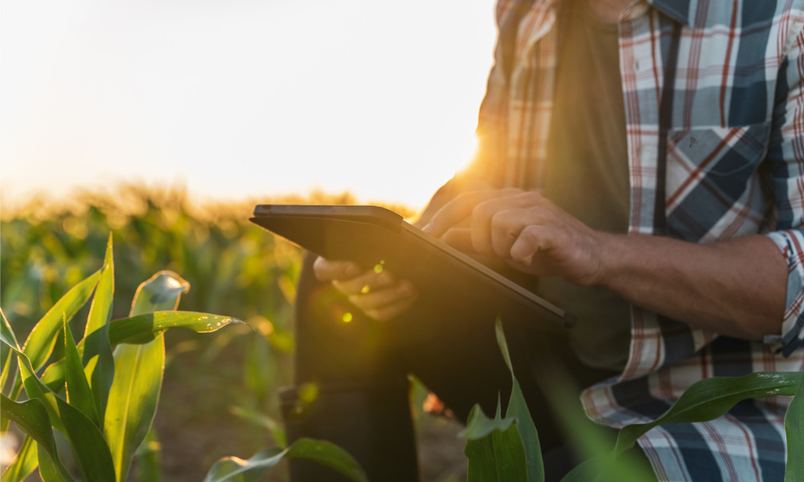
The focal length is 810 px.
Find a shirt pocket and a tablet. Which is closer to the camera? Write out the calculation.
Shirt pocket: at (715, 181), depth ≈ 75.4 cm
Tablet: at (408, 259), depth ≈ 64.8 cm
Compare the depths: 64.8 < 75.4
Closer to the camera: tablet
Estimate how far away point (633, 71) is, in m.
0.799
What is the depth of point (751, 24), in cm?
73.7
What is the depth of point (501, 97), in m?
1.021
